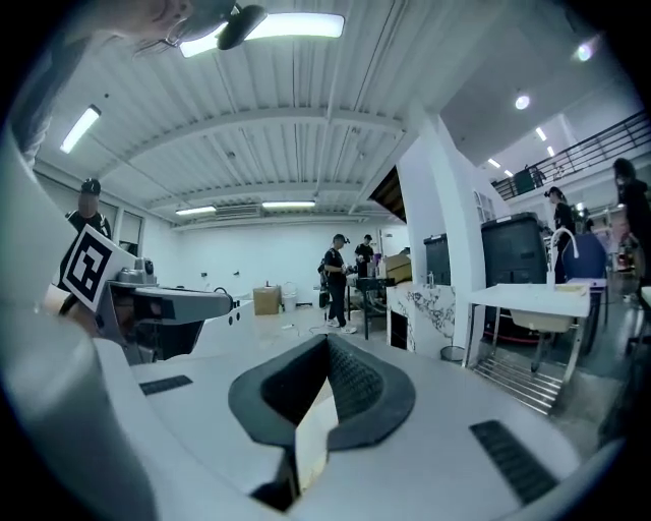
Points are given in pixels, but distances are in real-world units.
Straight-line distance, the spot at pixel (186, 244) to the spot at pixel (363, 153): 5.60 metres.
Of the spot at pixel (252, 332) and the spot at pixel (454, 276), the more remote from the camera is the spot at pixel (252, 332).
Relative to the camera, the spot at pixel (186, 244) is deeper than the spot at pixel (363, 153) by 1.69 metres.
